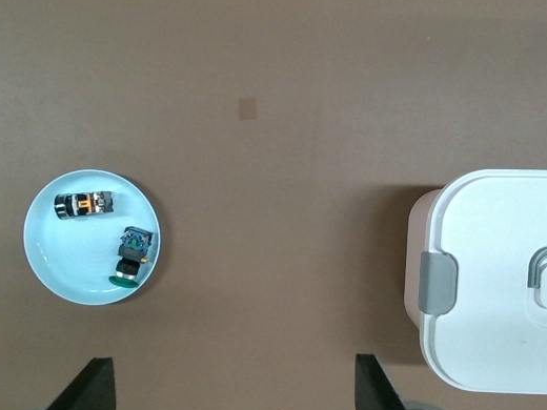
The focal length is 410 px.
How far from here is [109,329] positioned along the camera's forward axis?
1.875ft

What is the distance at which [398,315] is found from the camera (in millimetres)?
580

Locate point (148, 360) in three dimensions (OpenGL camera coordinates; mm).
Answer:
(-179, -223, -576)

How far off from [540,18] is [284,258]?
1.566 ft

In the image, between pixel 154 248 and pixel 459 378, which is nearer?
pixel 459 378

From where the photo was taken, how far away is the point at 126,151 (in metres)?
0.557

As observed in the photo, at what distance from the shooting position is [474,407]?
0.591 metres

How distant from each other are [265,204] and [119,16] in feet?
1.059

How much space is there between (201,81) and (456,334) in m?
0.437

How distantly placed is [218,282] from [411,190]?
11.75 inches

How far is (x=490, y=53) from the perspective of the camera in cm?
56.2

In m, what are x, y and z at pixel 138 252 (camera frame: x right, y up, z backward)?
(-0.179, -0.064, -0.534)

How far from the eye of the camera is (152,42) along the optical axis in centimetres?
54.8

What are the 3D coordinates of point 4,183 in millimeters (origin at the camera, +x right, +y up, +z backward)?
(-375, 30, -555)

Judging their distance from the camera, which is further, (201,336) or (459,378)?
(201,336)

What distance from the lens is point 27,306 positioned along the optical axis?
567mm

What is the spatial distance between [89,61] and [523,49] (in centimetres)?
59.1

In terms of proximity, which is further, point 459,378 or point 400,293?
point 400,293

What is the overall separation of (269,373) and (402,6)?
1.778 feet

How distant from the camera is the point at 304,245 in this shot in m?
0.571

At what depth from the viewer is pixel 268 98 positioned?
0.557 meters
